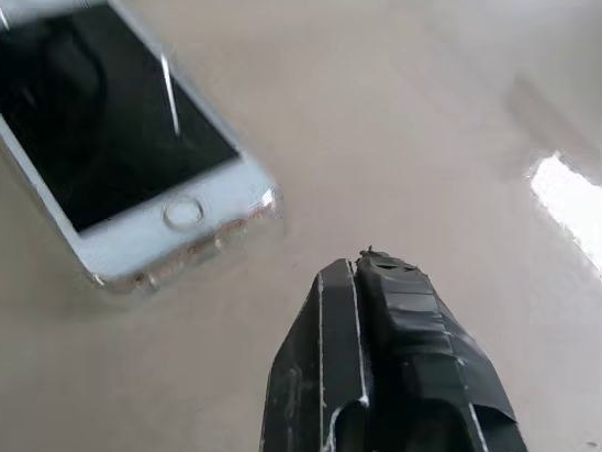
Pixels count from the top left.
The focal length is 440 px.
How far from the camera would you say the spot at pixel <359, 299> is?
around 76mm
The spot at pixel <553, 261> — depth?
around 161mm
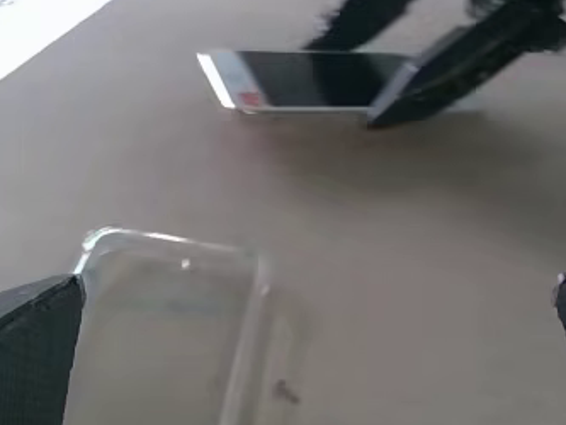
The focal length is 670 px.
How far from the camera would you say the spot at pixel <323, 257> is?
around 226mm
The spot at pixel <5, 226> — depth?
around 217mm
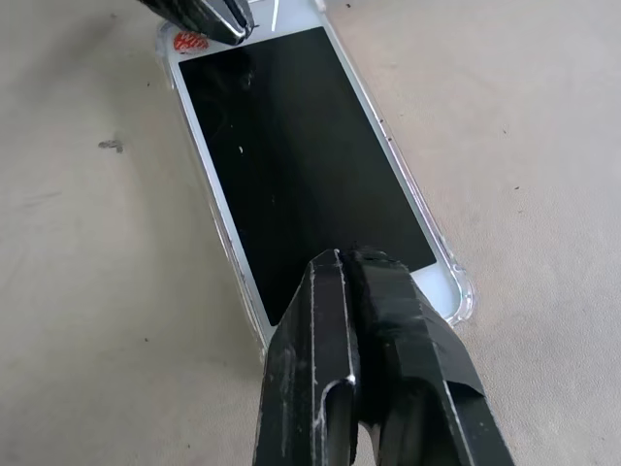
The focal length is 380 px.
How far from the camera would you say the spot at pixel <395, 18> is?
around 159mm
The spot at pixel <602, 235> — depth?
around 129mm
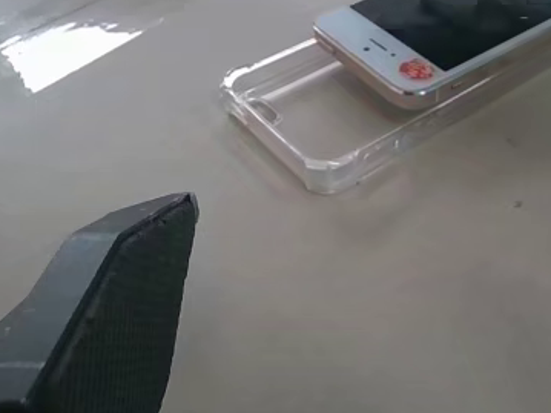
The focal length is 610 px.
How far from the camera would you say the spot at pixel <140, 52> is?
around 217mm
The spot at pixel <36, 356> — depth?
around 62mm
